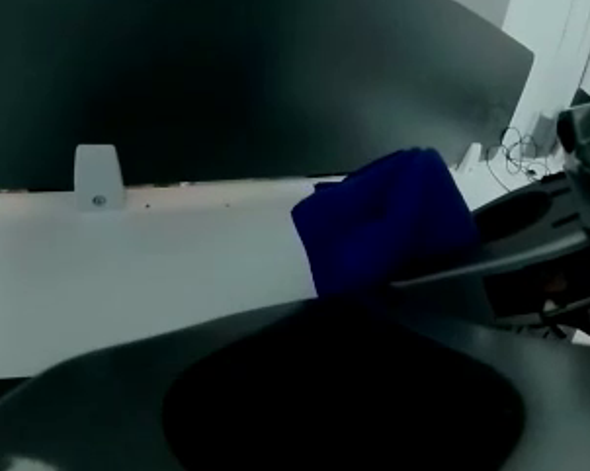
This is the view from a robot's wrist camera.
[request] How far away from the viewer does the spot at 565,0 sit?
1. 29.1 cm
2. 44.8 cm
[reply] 2
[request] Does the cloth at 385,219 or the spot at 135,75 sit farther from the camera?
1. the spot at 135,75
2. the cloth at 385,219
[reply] 1
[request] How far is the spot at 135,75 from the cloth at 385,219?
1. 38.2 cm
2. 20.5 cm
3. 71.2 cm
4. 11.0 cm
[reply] 2
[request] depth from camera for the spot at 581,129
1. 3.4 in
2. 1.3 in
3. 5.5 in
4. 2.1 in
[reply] 1
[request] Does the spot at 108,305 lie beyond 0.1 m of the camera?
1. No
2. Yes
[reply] 2
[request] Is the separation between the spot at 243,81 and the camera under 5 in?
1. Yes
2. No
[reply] 2
